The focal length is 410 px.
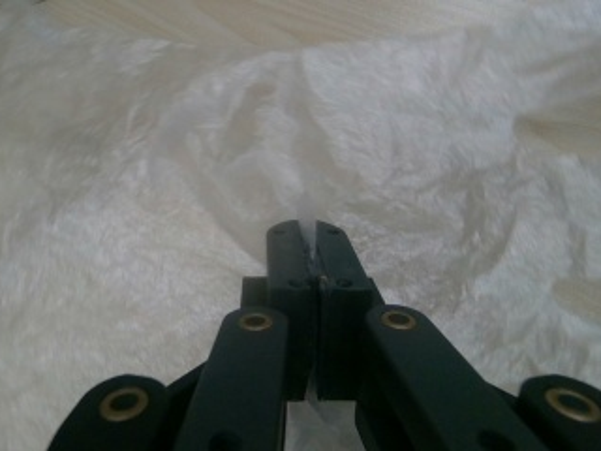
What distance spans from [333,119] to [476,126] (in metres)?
0.049

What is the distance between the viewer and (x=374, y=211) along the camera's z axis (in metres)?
0.130

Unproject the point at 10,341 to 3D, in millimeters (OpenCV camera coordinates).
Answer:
(-82, 33, 107)

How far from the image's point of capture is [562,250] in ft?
0.418

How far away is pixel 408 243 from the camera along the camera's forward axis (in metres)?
0.126

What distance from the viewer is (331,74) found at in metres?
0.154

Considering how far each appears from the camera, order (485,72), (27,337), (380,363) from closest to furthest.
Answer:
(380,363) → (27,337) → (485,72)

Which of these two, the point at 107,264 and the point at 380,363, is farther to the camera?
the point at 107,264

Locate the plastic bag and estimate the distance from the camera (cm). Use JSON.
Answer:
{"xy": [177, 177], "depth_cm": 13.4}

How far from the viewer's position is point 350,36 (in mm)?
163

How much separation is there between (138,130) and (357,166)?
7.8 centimetres

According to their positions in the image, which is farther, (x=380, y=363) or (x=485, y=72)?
(x=485, y=72)

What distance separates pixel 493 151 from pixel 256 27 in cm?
10.1

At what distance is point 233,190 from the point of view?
0.132 metres

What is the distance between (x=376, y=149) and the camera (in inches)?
5.55

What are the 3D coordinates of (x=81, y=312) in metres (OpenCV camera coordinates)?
(-0.064, 0.025, 0.113)

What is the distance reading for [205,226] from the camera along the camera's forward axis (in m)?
0.126

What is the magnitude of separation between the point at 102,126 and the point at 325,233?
96 mm
